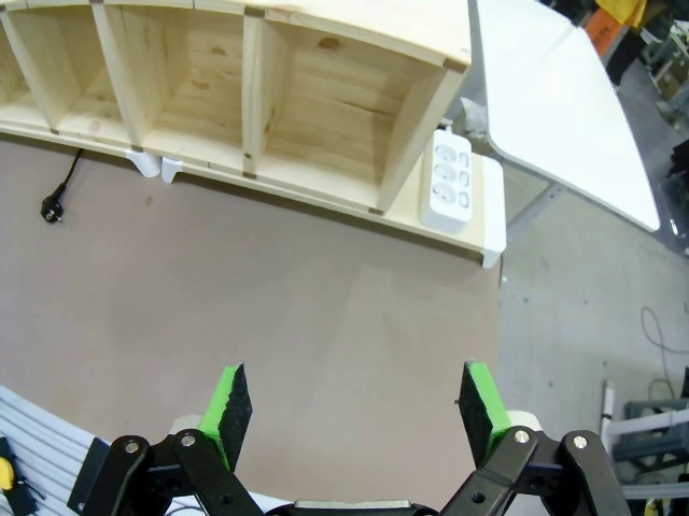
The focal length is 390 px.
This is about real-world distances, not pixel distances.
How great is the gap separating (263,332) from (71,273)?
1.016ft

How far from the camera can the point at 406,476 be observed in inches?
18.59

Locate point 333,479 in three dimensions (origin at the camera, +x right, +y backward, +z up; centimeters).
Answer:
(-1.6, -45.3, -27.7)

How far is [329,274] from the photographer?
1.863 ft

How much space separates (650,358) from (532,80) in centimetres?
184.1

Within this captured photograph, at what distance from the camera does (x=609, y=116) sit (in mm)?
1013

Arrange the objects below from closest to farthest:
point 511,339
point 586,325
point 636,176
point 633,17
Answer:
point 636,176 < point 511,339 < point 586,325 < point 633,17

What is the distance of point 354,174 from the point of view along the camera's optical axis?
1.855ft

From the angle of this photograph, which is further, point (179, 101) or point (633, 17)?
point (633, 17)

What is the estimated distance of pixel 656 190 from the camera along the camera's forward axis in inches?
95.82

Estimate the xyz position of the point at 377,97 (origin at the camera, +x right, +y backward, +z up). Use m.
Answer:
(0.051, -0.583, 0.271)

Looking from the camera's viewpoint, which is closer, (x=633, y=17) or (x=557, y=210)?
(x=557, y=210)

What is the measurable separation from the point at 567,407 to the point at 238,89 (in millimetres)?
1797

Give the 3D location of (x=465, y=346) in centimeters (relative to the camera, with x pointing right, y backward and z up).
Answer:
(18.4, -56.8, -12.3)

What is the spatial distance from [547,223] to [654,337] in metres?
1.033

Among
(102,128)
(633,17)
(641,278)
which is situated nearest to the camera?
(102,128)

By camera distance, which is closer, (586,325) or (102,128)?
(102,128)

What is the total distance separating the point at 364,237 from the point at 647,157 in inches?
135.57

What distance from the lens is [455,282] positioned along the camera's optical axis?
61.0 centimetres

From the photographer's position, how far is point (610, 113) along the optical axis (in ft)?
3.367

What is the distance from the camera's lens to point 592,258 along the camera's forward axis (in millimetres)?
1913

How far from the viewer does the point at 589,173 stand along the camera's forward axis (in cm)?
84.1

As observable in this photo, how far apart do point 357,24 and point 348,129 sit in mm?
297
